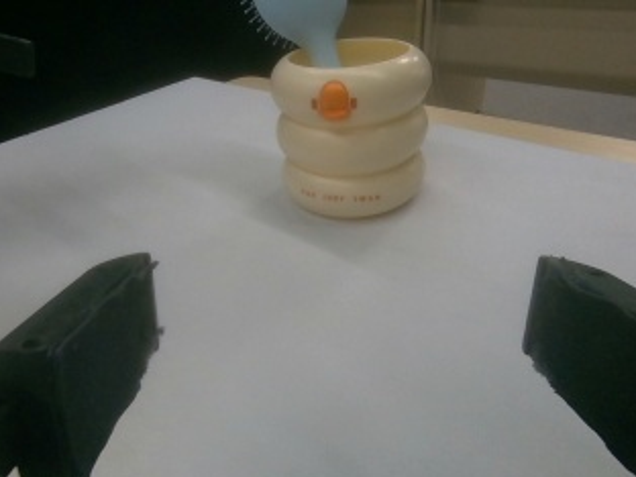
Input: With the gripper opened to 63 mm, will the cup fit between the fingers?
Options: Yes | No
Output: No
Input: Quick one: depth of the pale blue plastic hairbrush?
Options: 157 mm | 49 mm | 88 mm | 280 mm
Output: 280 mm
